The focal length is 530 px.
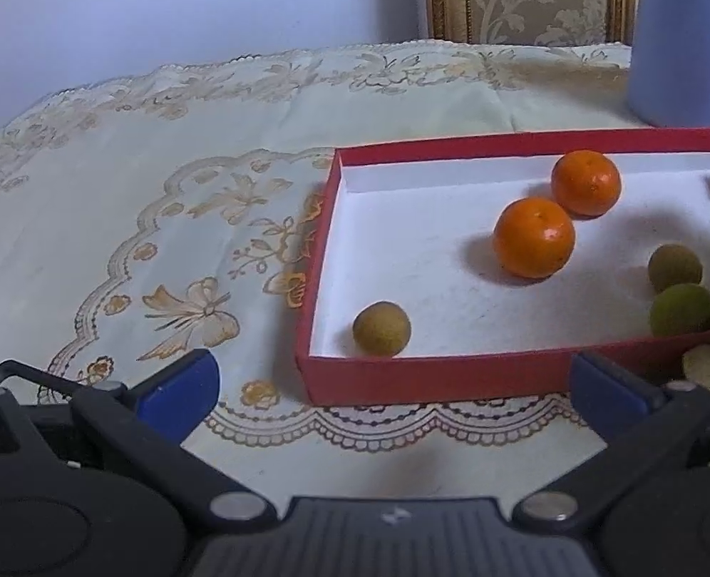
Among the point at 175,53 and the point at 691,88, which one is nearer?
the point at 691,88

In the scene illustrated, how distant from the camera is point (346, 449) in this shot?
219 millimetres

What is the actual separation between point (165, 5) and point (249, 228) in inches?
35.52

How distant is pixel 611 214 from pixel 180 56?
40.08 inches

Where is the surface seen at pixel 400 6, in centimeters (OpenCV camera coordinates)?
(9.0, -59.5, 101.5)

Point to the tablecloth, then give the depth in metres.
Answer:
(53,217), 0.408 metres

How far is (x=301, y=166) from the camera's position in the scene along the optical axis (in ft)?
1.356

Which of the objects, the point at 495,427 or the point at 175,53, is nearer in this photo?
the point at 495,427

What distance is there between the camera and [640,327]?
24.1 cm

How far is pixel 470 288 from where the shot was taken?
0.283 metres

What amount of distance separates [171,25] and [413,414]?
1073mm

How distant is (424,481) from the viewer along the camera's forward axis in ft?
0.661

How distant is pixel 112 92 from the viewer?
661mm

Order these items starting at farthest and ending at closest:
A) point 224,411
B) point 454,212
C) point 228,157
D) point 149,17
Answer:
point 149,17, point 228,157, point 454,212, point 224,411

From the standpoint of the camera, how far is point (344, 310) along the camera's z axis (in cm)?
28.2

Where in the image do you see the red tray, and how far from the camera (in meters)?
[431,381], 0.217 meters

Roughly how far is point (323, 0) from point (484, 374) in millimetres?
1023

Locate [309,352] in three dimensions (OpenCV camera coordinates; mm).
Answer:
(-19, 27, 226)

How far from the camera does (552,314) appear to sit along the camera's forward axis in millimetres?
259
